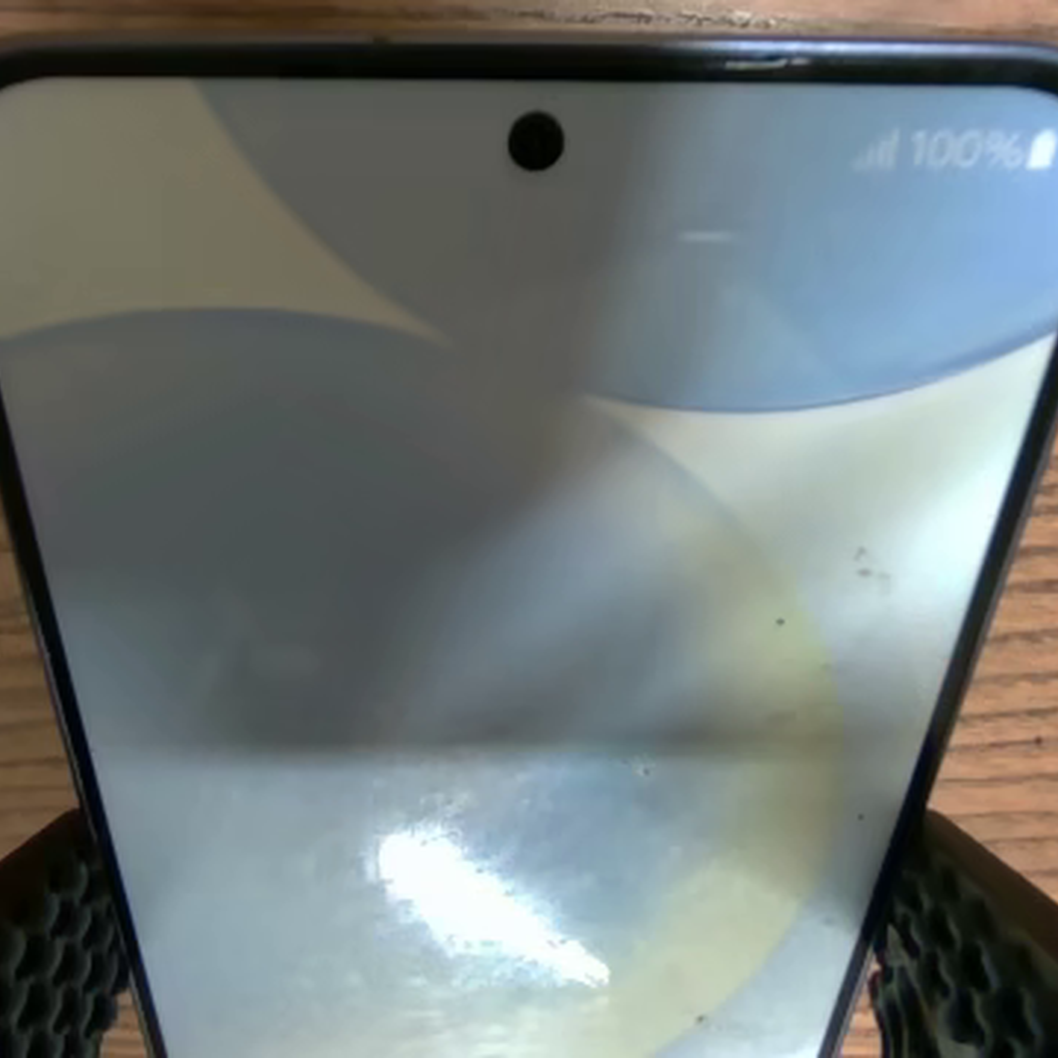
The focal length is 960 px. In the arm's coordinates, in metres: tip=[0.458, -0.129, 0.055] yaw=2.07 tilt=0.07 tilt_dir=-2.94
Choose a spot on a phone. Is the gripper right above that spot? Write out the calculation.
Phone: at (521, 357)
Going straight down, the gripper lands at: (460, 867)
Error right in the picture ≈ 0.004 m
Error up in the picture ≈ 0.054 m
Picture right, in the arm's axes = (cos(yaw), sin(yaw)) = (cos(2.07), sin(2.07)) = (-0.479, 0.878)
Picture up, in the arm's axes = (-sin(yaw), cos(yaw)) = (-0.878, -0.479)
Move = error right · picture right + error up · picture up = 0.004 · (-0.479, 0.878) + 0.054 · (-0.878, -0.479) = (-0.049, -0.022) m
Target = tip + move = (0.458, -0.129) + (-0.049, -0.022) = (0.409, -0.151) m
Distance to move = √((-0.049)² + (-0.022)²) = 0.054 m
Lined up (within 0.02 m)? 0.054 ≥ 0.02, so no
